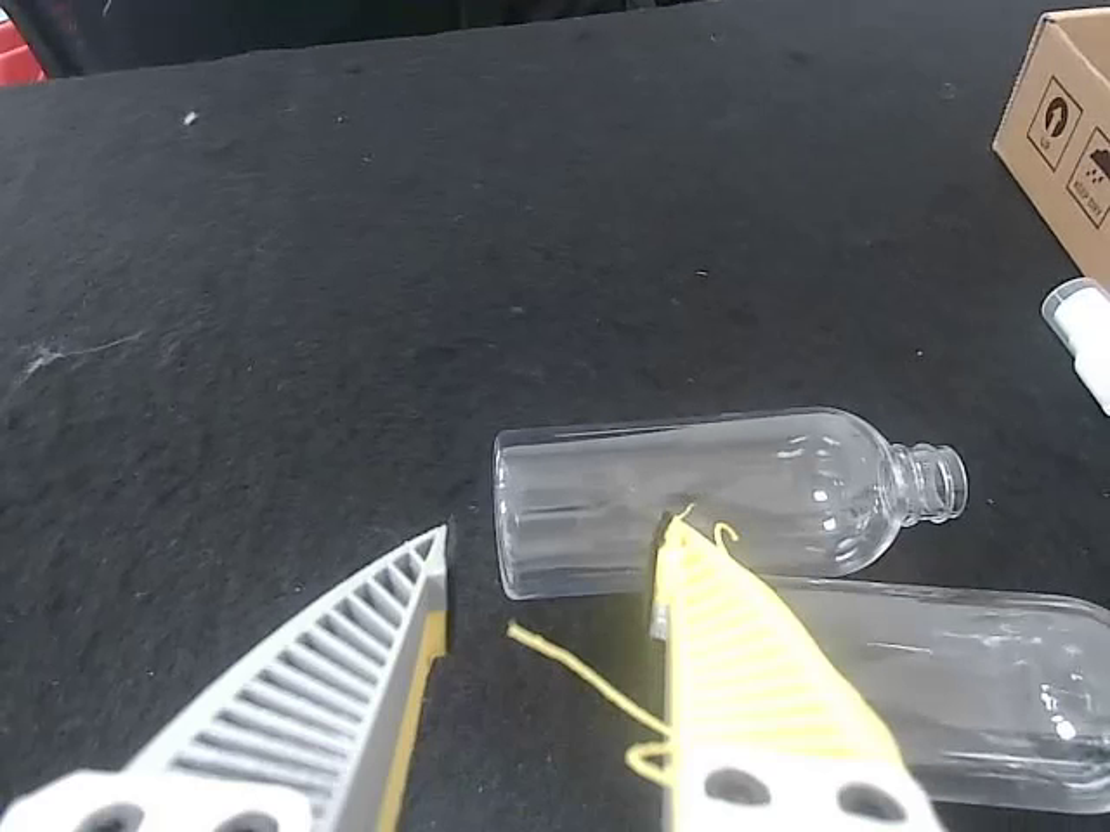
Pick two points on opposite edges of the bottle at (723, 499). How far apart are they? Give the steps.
Actual span ≈ 12.9 cm
Edges: (496, 516), (965, 482)
Span in the image = √((965 - 496)² + (516 - 482)²) = 470 px
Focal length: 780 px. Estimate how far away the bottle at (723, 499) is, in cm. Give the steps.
Depth = focal length · actual span / span in the image = 780 · 12.9 / 470 = 21.4 cm
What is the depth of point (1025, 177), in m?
0.29
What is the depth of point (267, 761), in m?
0.08
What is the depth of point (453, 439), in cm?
24.4
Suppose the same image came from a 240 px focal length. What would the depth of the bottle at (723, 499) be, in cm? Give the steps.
Depth = focal length · actual span / span in the image = 240 · 12.9 / 470 = 6.6 cm
